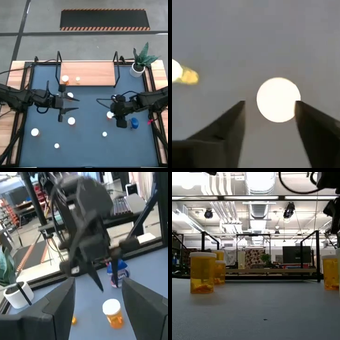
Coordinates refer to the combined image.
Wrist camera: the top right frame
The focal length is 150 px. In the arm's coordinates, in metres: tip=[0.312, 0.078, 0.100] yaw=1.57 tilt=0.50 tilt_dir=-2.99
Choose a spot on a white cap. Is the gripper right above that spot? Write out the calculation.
White cap: pixel (278, 99)
Going straight down, the gripper lands at: (274, 107)
Gap right in the image ~ 0.004 m
Gap up in the image ~ 0.008 m
Image right, in the arm's axes = (cos(yaw), sin(yaw)) = (cos(1.57), sin(1.57)) = (0.001, 1.000)
Image up, in the arm's axes = (-sin(yaw), cos(yaw)) = (-1.000, 0.001)
Move = gap right * image right + gap up * image up = 0.004 * (0.001, 1.000) + 0.008 * (-1.000, 0.001) = (-0.008, 0.004) m
New position = tip + move = (0.312, 0.078) + (-0.008, 0.004) = (0.304, 0.082) m
Distance to move = sqrt((-0.008)**2 + 0.004**2) = 0.009 m
Lined up (within 0.02 m)? 0.009 < 0.02, so yes
